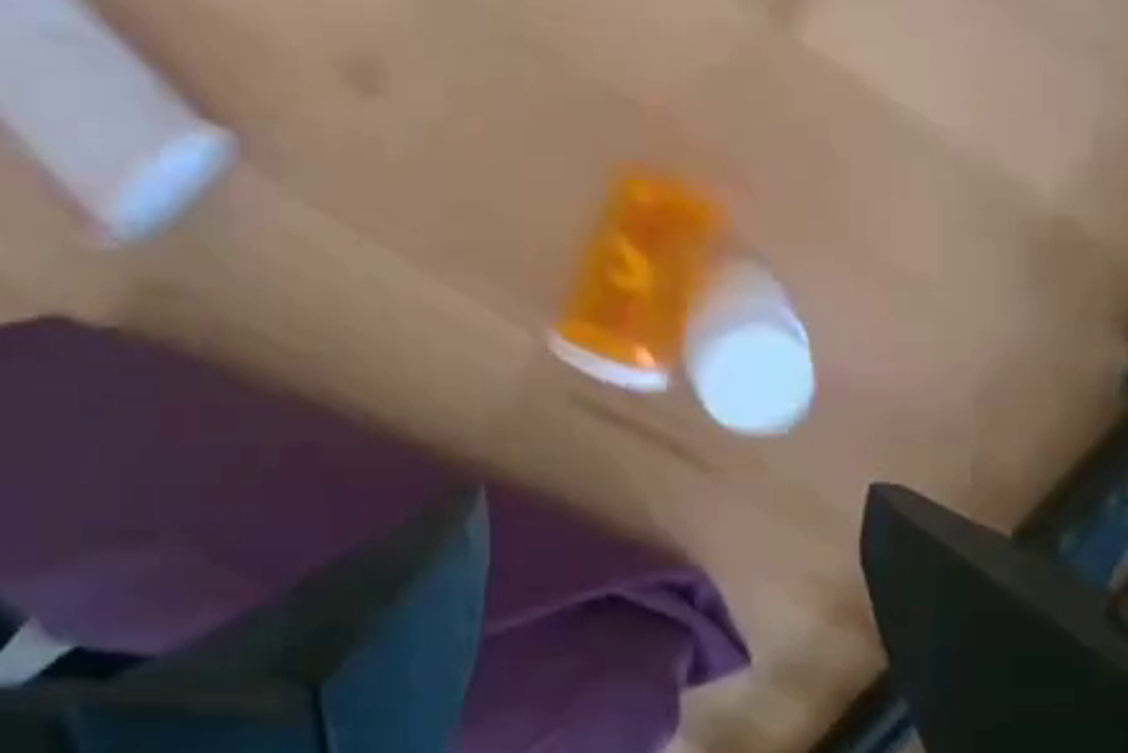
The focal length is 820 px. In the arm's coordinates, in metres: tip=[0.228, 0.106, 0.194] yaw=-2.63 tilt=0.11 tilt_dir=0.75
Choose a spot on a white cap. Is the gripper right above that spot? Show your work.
White cap: pixel (754, 379)
Going straight down, the gripper lands at: (696, 231)
Offset right in the picture ≈ 0.018 m
Offset up in the picture ≈ -0.031 m
Picture right, in the arm's axes = (cos(yaw), sin(yaw)) = (cos(-2.63), sin(-2.63)) = (-0.872, -0.490)
Picture up, in the arm's axes = (-sin(yaw), cos(yaw)) = (0.490, -0.872)
Move = offset right * picture right + offset up * picture up = 0.018 * (-0.872, -0.490) + (-0.031) * (0.490, -0.872) = (-0.031, 0.018) m
New position = tip + move = (0.228, 0.106) + (-0.031, 0.018) = (0.197, 0.124) m
Distance to move = sqrt((-0.031)^2 + 0.018^2) = 0.036 m
Lined up (within 0.02 m)? 0.036 >= 0.02, so no
